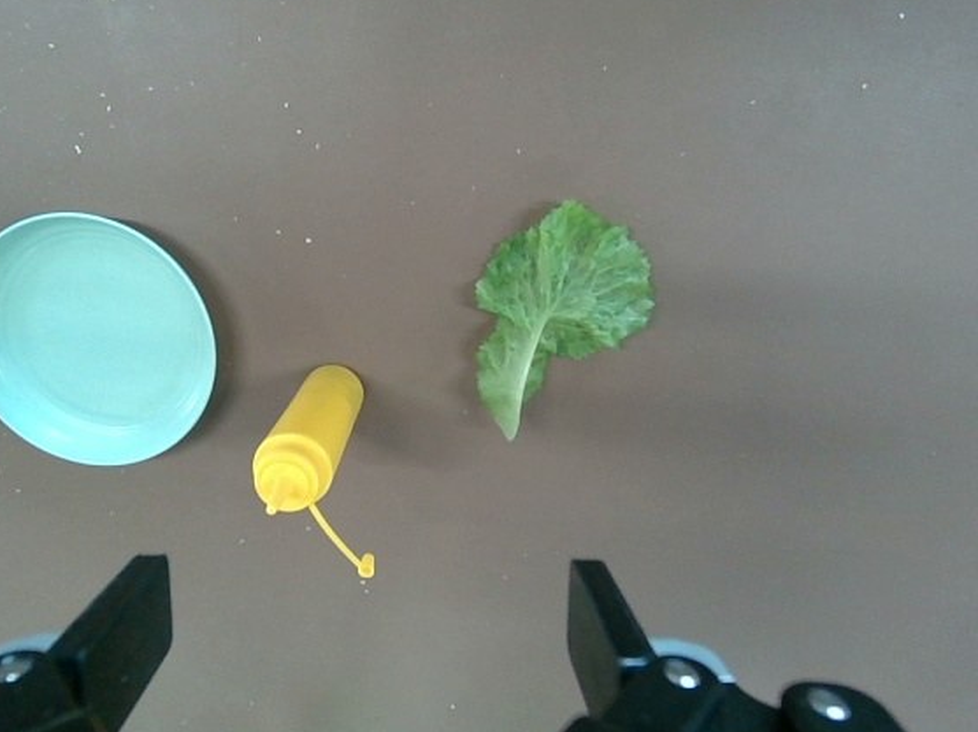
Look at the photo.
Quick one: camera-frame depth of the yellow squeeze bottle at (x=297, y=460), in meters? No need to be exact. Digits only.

0.39

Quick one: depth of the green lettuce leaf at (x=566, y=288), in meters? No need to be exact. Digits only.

0.48

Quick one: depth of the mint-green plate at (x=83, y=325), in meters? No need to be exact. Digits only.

0.52

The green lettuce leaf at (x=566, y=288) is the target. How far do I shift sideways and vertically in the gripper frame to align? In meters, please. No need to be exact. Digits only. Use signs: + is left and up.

(-0.12, 0.05)

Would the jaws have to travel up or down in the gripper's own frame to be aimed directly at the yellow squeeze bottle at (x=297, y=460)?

down

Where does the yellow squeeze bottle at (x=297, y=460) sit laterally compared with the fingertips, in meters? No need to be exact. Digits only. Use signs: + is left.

0.06

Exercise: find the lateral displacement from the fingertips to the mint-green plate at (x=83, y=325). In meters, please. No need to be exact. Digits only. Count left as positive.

0.25

